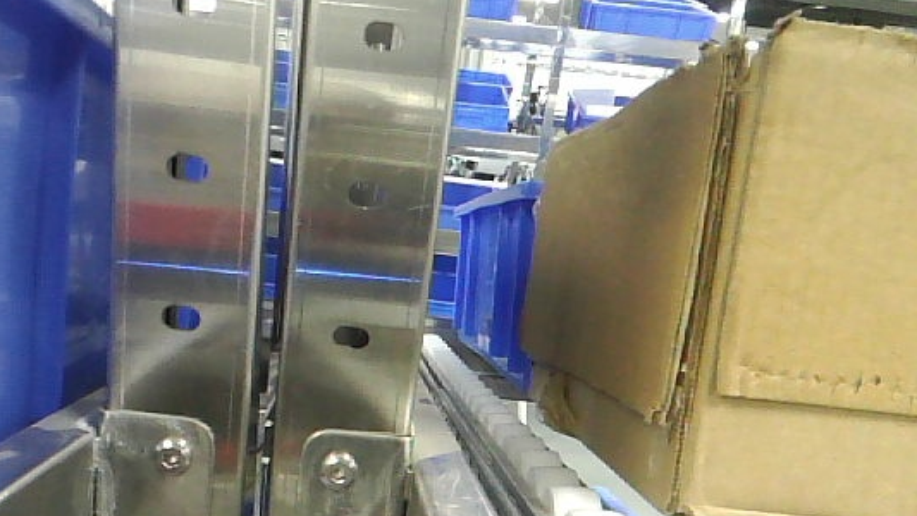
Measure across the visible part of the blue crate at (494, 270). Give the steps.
True span ~ 15.0 cm
Opposite edges: (490, 356), (499, 191)
Span in the image = sqrt((499 - 490)**2 + (356 - 191)**2) = 165 px
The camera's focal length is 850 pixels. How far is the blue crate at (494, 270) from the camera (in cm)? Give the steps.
Depth = focal length * true span / span in the image = 850 * 15.0 / 165 = 77.3 cm
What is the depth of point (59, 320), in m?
0.325
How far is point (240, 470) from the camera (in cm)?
28.2
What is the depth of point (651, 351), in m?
0.376
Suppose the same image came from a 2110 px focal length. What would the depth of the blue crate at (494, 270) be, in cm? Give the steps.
Depth = focal length * true span / span in the image = 2110 * 15.0 / 165 = 191.8 cm
